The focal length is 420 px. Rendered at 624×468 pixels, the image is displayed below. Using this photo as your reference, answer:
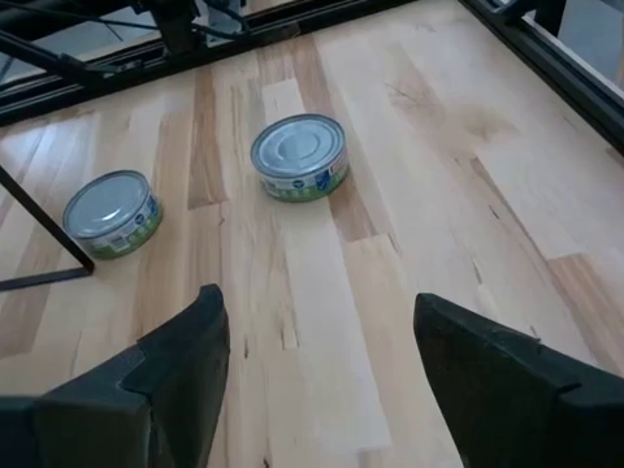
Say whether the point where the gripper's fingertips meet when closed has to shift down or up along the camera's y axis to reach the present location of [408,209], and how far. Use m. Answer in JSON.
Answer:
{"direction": "up", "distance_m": 0.039}

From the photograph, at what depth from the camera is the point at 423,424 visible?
242mm

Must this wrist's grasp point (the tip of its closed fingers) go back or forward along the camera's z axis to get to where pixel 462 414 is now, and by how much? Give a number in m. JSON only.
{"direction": "back", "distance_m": 0.026}

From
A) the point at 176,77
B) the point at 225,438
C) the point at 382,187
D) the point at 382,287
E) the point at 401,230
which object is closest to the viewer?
the point at 225,438

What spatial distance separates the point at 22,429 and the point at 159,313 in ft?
1.022

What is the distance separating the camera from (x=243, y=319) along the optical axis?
308 mm

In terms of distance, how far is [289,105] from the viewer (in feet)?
1.563

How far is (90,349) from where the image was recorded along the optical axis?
317mm

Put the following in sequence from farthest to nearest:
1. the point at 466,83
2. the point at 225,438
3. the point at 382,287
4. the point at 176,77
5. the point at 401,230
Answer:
the point at 176,77, the point at 466,83, the point at 401,230, the point at 382,287, the point at 225,438

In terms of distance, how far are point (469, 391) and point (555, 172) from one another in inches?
12.37

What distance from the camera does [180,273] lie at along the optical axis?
349 mm

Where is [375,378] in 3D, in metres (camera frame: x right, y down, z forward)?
(0.039, 0.090, 0.263)

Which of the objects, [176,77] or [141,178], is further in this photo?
[176,77]

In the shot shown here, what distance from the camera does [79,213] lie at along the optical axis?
1.236ft

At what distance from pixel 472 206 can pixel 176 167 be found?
11.71 inches

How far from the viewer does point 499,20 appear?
1.537 feet

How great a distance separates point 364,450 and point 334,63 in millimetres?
431

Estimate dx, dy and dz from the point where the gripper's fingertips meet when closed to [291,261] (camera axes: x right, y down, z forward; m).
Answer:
(-0.020, 0.003, 0.224)

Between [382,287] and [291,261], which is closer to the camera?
[382,287]

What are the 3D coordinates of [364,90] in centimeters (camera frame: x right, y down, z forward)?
(5.7, -15.7, 46.6)

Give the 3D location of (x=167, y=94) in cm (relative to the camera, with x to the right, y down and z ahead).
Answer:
(-19.4, -18.7, 55.4)

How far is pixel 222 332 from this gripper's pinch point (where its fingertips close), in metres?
0.029

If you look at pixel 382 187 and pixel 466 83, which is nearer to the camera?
pixel 382 187

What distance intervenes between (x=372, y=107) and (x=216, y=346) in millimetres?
394

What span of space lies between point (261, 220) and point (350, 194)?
8.0 centimetres

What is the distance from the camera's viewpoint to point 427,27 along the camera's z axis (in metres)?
0.523

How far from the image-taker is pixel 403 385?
0.844 feet
